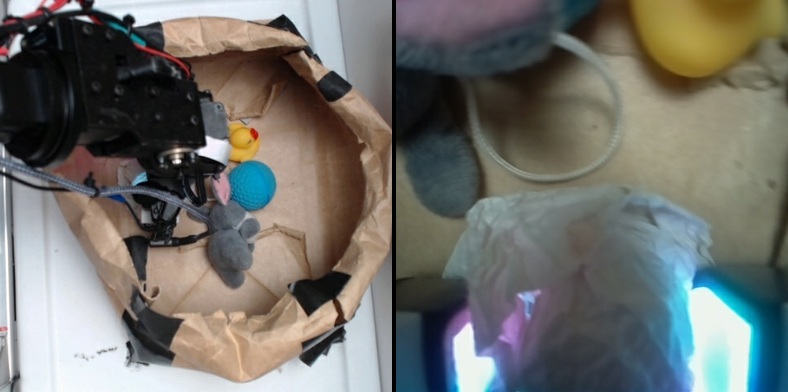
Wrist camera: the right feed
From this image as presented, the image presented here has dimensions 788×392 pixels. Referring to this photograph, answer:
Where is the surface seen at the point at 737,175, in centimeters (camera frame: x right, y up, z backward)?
(3.3, 0.5, -6.0)

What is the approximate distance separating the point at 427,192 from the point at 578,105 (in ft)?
0.12

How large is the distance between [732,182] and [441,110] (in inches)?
2.56

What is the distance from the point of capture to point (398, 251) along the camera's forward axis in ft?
0.20

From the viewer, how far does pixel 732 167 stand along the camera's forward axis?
6.0cm

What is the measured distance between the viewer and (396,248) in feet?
0.20

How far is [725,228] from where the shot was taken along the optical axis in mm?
61

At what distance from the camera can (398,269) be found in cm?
6.1

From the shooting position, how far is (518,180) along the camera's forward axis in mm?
59

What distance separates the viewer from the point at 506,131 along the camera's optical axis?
57 millimetres

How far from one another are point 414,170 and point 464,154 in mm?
12

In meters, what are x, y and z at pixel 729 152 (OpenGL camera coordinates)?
(0.030, 0.010, -0.059)

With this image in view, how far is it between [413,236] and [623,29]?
2.59 inches

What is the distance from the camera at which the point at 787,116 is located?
2.29 inches

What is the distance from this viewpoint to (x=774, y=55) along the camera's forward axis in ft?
0.18

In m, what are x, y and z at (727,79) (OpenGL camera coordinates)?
(0.030, 0.026, -0.058)

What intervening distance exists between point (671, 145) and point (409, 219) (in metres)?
0.06
